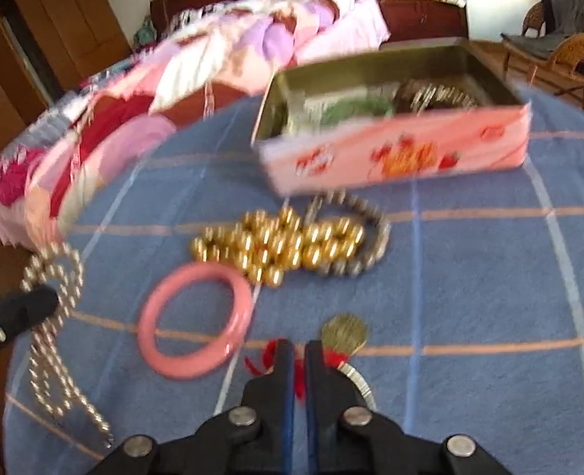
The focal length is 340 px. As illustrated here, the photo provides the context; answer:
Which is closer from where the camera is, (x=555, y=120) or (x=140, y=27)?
(x=555, y=120)

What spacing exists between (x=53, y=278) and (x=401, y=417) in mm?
184

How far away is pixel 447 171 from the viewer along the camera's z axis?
0.215 metres

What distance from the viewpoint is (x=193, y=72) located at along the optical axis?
795 millimetres

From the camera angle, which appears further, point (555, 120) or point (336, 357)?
point (555, 120)

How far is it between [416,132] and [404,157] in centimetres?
2.1

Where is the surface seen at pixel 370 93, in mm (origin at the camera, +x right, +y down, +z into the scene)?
(79, -147, 313)

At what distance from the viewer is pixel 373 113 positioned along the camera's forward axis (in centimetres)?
28.0

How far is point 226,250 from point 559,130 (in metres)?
0.288

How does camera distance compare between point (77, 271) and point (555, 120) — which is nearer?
point (77, 271)

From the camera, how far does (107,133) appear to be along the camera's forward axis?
0.763 metres

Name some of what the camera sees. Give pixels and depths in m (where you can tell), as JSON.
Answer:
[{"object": "pink tin", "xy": [392, 157], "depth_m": 0.213}, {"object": "brass medal", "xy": [347, 331], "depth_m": 0.161}, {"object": "grey bead bracelet", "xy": [373, 234]}, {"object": "pink bangle", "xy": [195, 328]}, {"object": "red string", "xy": [272, 358]}]

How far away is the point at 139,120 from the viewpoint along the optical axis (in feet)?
1.992

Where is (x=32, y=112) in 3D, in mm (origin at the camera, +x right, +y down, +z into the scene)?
(-2163, -1107, 2046)

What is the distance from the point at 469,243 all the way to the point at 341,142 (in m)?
0.101

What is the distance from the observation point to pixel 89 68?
2.556 metres

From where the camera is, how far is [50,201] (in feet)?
2.451

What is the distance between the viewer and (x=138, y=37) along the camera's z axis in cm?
252.4
